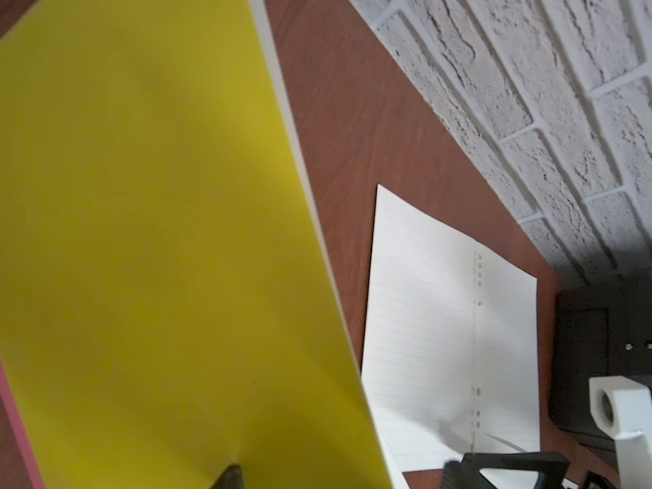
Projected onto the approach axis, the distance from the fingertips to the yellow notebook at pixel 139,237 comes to 2.6 centimetres.
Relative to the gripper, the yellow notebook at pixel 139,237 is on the left.
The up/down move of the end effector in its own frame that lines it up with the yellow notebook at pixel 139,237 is 5.4 centimetres up.
